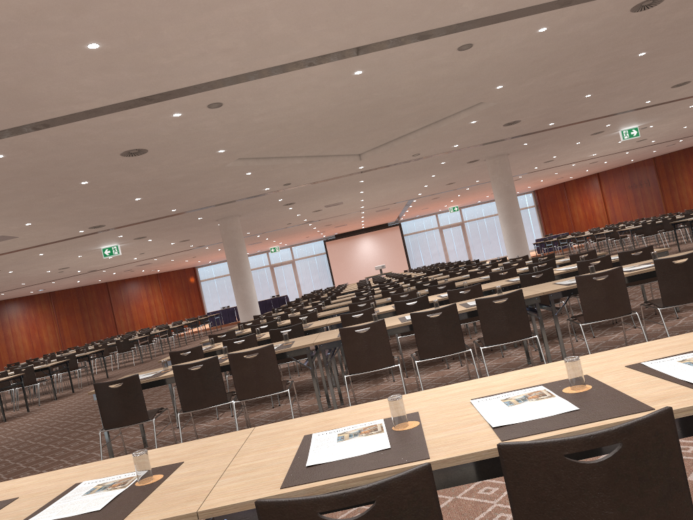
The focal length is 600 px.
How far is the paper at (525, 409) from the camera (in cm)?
212.4
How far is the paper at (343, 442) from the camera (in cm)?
215.6
